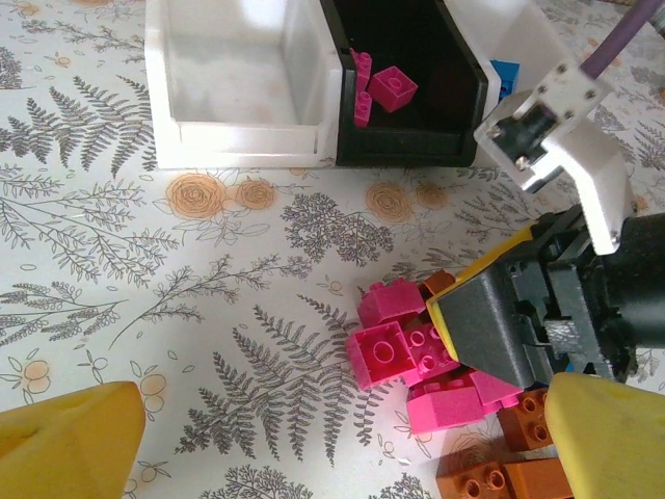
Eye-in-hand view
Would a rule saying the gripper must be to the right of the magenta-pink lego at (x=391, y=88), in the camera's view, be satisfied?
[A] no [B] yes
[A] no
From this camera angle, which side of the magenta-pink lego at (x=391, y=88) should you avoid searching to find the orange brick at (x=523, y=421): right or left?
[A] right [B] left
[B] left
If the magenta brick at (x=379, y=358) and the magenta-pink lego at (x=391, y=88) swapped places, would the magenta brick at (x=379, y=358) look bigger to the camera afterward?
[A] no [B] yes
[A] no
Ranked by vertical place in the image, with rank 1 nearest the top edge, which of the magenta brick at (x=379, y=358) or the magenta-pink lego at (x=391, y=88) has the higher-numbered rank?
[A] the magenta-pink lego [B] the magenta brick
[B] the magenta brick
If the picture were mirrored horizontally, on which side of the magenta brick at (x=379, y=358) would the orange brick at (x=523, y=421) show up, right or left?
[A] left [B] right
[A] left
Would the magenta brick at (x=379, y=358) take up more of the picture if it were relocated to the magenta-pink lego at (x=391, y=88)'s position?
[A] no [B] yes
[A] no
